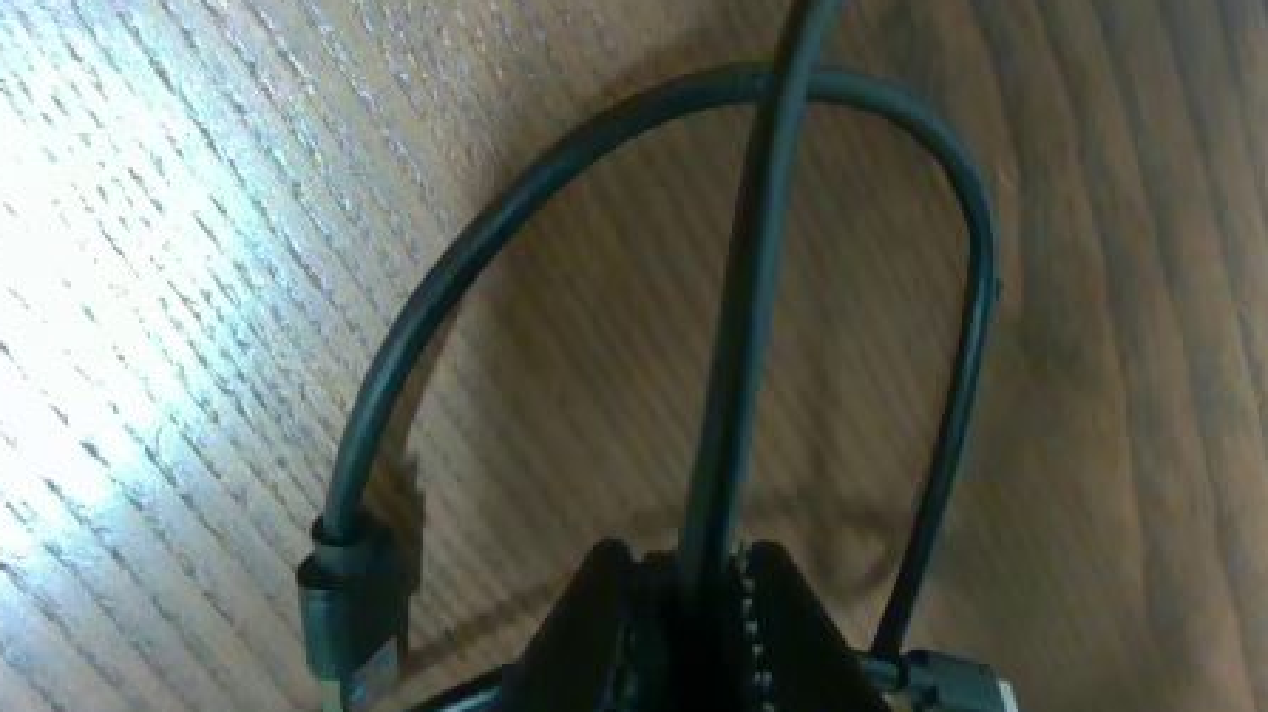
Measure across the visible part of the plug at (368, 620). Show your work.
True size: about 1.5 cm
Edge pixels: (301, 628), (406, 616)
Size in pixels = sqrt((406 - 301)^2 + (628 - 616)^2) = 106 px
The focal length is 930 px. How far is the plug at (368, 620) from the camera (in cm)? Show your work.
Depth = focal length * true size / size in pixels = 930 * 1.5 / 106 = 13.2 cm
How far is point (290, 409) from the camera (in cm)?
13.2
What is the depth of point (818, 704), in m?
0.062
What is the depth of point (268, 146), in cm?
12.3
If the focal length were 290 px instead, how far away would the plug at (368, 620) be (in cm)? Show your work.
Depth = focal length * true size / size in pixels = 290 * 1.5 / 106 = 4.1 cm
